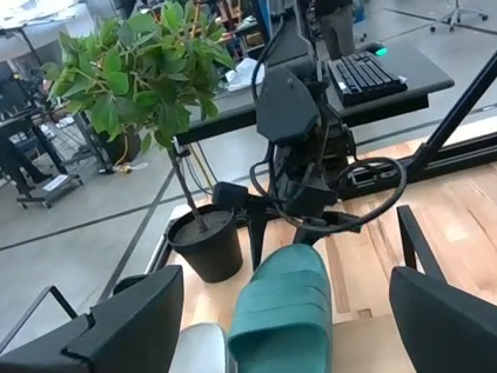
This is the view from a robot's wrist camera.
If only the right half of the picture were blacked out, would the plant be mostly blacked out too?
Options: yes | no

no

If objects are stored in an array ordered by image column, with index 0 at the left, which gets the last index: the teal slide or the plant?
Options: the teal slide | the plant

the teal slide

